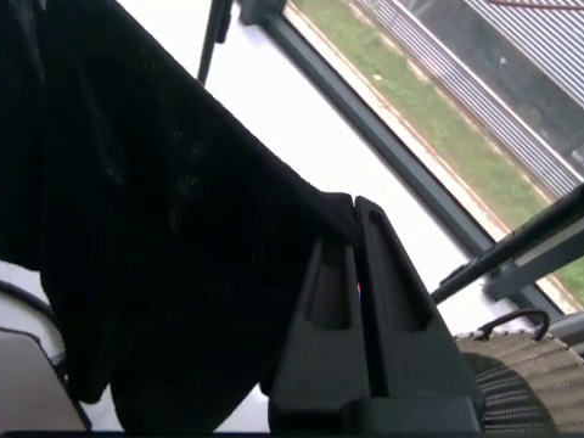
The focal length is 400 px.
sensor-to-point at [520, 48] distance: 109.3 centimeters
the point at [555, 33] behind the point at [4, 351] (depth): 43.5 centimeters
sensor-to-point at [533, 368] distance: 75.7 centimeters
the point at [555, 33] to the point at [533, 368] dist: 88.5 centimeters
the point at [434, 18] camera distance: 124.4 centimeters
camera-to-point at [540, 278] distance: 113.1 centimeters
the point at [342, 179] depth value: 135.9 centimeters
